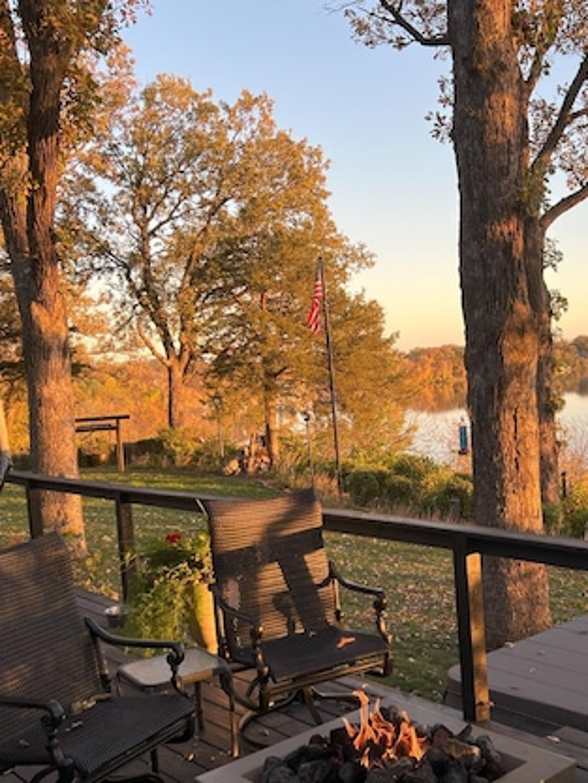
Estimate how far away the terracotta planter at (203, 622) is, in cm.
425.4
